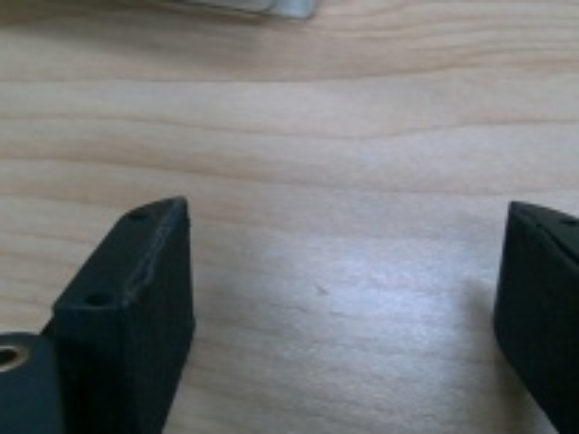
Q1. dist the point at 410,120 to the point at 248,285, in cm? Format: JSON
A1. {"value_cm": 4.9}

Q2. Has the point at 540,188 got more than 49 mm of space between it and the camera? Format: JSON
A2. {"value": true}

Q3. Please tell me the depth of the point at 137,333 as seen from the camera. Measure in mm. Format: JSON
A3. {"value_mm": 69}

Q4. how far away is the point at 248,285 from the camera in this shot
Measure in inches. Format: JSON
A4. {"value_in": 4.5}

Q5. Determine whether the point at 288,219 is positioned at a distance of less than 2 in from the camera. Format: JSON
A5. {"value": false}

